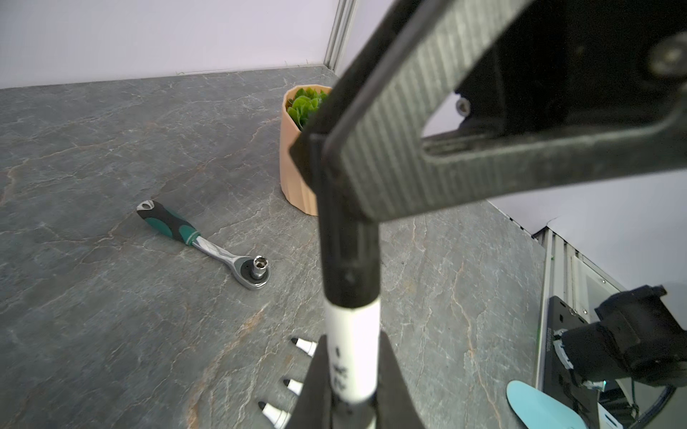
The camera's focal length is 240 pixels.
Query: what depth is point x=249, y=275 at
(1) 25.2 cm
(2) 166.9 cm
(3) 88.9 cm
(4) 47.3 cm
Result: 1
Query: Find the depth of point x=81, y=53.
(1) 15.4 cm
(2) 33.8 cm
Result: 2
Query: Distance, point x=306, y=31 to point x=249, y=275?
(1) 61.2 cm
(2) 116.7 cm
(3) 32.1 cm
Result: 1
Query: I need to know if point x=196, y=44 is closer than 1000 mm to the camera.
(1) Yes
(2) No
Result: 1
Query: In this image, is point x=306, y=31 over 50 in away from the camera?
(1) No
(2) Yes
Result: 1
